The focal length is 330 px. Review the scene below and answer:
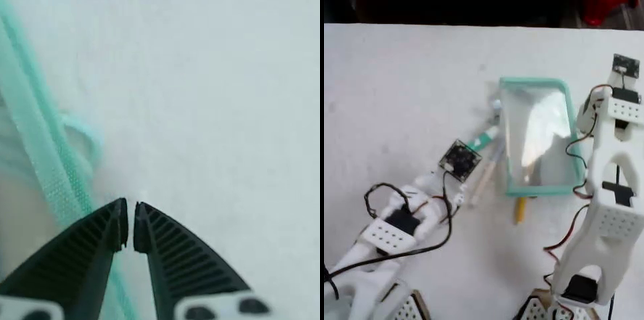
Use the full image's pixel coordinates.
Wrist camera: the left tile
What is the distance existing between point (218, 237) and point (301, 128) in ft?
0.205

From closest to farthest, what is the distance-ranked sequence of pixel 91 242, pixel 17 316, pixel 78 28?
pixel 17 316 → pixel 91 242 → pixel 78 28

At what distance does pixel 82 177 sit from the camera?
0.150 metres

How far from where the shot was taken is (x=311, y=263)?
15.7 cm

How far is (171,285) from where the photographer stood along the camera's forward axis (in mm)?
87

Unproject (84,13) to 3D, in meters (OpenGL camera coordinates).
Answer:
(-0.034, 0.065, -0.144)

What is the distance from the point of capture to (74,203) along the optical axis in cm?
15.0

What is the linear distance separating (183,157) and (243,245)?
5.1 cm

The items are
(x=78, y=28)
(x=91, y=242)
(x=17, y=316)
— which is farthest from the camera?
(x=78, y=28)

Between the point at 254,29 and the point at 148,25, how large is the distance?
4.6 cm

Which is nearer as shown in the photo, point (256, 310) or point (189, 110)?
point (256, 310)

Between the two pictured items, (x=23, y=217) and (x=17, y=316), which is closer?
(x=17, y=316)

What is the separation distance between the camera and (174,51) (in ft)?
0.478

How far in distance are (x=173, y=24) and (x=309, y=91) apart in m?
0.067

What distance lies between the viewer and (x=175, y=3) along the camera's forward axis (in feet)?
0.467

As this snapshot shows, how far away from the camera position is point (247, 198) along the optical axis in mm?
154

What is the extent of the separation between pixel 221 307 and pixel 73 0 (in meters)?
0.135

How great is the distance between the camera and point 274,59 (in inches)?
5.70

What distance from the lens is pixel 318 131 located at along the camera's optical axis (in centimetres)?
14.9

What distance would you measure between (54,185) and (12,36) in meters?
0.070

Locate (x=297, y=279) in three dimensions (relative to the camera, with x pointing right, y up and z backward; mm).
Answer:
(65, -56, -159)

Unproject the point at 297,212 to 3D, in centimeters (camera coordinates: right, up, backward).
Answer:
(6.3, -2.4, -15.4)
